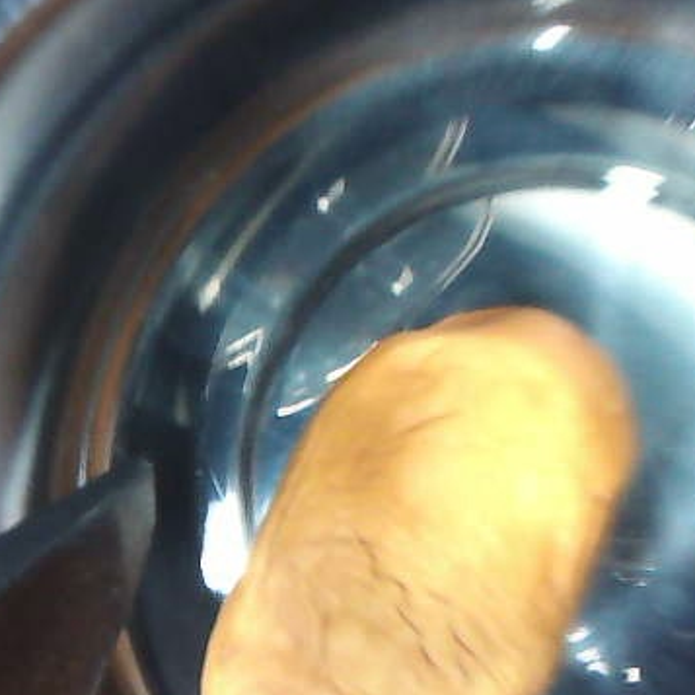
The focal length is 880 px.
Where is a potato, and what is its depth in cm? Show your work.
Position in the image: (405, 598)
Edge pixels: (281, 488), (578, 604)
Span in pixels = sqrt((578 - 281)^2 + (604 - 488)^2) = 319 px
True span ≈ 4.4 cm
Distance = focal length * true span / span in pixels = 880 * 4.4 / 319 = 12.1 cm
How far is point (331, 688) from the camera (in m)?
0.117
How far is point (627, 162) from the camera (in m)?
0.190
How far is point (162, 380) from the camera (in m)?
0.185
